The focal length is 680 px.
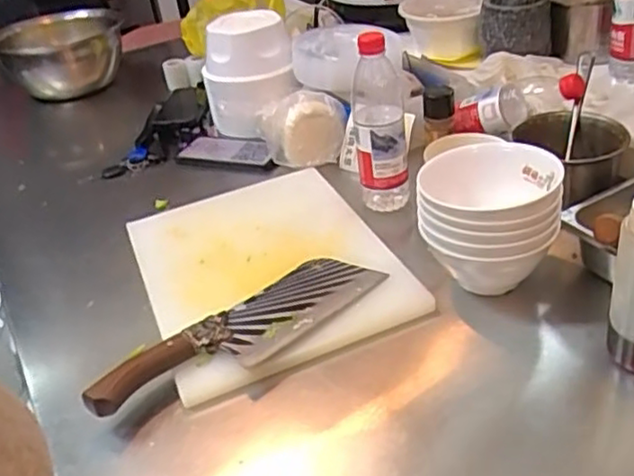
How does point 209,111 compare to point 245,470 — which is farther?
point 209,111

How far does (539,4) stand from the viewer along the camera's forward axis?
1061 mm

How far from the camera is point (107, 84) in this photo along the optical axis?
1.44 meters

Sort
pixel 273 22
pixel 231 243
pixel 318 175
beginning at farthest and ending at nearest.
1. pixel 273 22
2. pixel 318 175
3. pixel 231 243

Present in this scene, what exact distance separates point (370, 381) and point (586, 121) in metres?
0.46

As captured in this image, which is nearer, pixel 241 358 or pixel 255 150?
pixel 241 358

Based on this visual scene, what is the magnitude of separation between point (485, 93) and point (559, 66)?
167 millimetres

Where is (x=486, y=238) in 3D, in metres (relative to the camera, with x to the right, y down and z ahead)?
(0.162, 0.000, 0.639)

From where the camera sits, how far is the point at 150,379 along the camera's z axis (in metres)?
0.63

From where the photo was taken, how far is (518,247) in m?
0.64

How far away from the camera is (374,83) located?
0.91 meters

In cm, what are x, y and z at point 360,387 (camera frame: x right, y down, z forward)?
(4.1, 13.9, 63.9)

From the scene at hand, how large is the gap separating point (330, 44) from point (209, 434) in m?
0.68

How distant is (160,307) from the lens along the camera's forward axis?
76.1 centimetres

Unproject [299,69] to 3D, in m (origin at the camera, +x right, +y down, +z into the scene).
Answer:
(-0.029, -0.273, 1.087)

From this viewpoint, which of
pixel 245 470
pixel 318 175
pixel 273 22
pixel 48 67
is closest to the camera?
pixel 245 470

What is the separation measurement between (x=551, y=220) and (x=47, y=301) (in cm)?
58.7

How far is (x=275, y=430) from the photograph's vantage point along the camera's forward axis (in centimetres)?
60.2

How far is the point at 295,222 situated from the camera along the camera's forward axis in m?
0.87

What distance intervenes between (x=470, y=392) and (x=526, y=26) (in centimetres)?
66.8

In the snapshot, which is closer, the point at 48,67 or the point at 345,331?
the point at 345,331

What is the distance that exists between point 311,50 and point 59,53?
632mm

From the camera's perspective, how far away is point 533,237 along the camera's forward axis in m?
0.64
